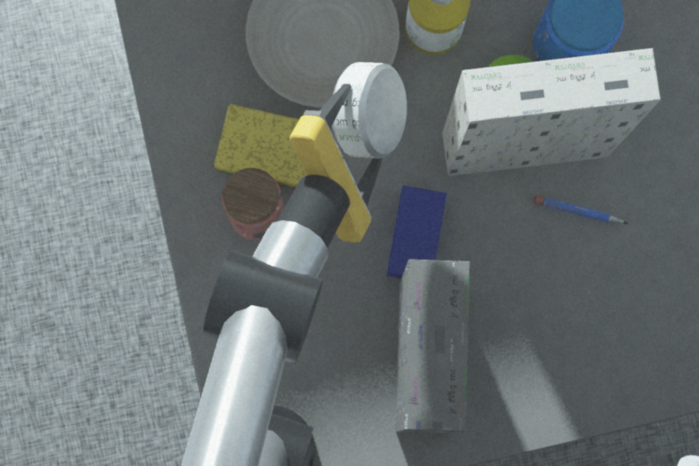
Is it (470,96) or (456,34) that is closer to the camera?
(470,96)

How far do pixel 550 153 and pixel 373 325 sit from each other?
27.4 centimetres

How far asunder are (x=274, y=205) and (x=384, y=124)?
0.256 metres

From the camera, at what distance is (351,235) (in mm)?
1348

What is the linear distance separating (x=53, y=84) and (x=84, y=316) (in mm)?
382

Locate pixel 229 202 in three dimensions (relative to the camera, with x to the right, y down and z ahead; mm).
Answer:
(-125, -32, 1575)

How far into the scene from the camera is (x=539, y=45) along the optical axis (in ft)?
5.532

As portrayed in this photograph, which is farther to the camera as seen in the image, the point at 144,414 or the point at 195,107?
the point at 144,414

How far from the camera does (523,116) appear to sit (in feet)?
4.694

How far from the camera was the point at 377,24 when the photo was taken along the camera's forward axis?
1.721 m

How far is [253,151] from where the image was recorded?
169.0 cm

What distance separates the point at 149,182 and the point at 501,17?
866 millimetres

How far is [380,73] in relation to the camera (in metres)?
1.340

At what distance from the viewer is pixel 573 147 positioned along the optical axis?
162.6 cm

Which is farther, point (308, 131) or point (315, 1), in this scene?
point (315, 1)

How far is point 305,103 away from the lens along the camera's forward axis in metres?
1.683

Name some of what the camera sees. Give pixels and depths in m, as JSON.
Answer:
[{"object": "can", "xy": [370, 111], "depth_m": 1.331}, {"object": "bowl", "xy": [317, 43], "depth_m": 1.730}]

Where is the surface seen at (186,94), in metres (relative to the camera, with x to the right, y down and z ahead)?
(-0.186, -0.158, 1.725)
